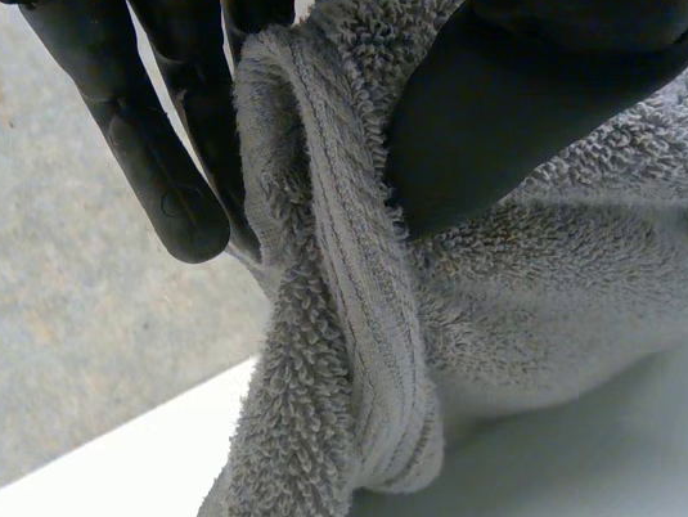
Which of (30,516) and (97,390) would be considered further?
(97,390)

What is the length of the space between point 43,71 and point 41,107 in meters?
0.041

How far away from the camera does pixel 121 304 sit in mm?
610

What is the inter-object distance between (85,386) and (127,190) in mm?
241

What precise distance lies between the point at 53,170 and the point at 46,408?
0.278 meters

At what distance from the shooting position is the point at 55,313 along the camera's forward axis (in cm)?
58.2

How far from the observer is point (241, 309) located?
0.669 meters

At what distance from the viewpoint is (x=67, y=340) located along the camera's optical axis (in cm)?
58.8

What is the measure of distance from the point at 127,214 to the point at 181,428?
263 mm

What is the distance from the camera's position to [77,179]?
0.584 m

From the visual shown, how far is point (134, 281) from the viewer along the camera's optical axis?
61.4 cm

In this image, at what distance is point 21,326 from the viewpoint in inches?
22.36

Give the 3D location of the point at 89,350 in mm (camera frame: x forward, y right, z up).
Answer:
(598, -306, -110)

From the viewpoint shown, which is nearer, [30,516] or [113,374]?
[30,516]

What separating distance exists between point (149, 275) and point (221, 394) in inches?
6.74

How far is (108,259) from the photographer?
1.974ft

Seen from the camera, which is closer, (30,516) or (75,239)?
(30,516)

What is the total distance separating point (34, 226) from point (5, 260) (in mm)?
48

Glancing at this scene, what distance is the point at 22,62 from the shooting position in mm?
554

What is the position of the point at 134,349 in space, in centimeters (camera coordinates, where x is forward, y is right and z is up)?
(61.8, -25.9, -11.2)

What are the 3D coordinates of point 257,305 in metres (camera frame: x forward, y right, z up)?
(0.679, -0.116, -0.063)
